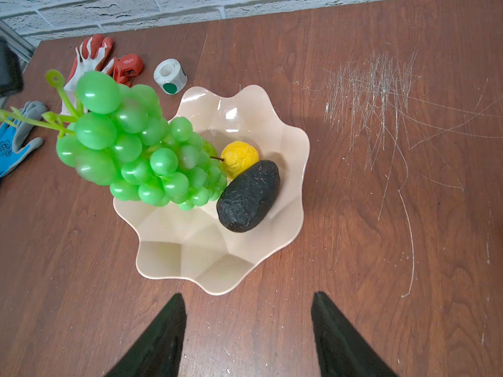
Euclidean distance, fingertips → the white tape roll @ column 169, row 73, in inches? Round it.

around 16 in

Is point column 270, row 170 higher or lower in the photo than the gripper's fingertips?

higher

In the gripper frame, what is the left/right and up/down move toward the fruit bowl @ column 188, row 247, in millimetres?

left by 76 mm and down by 105 mm

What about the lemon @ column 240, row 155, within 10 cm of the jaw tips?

no

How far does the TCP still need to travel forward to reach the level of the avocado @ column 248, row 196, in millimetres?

around 146 mm

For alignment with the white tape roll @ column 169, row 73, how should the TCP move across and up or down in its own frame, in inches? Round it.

left by 6 in and up by 3 in

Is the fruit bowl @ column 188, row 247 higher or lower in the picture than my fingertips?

higher

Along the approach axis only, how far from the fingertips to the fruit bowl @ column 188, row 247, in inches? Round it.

around 6 in

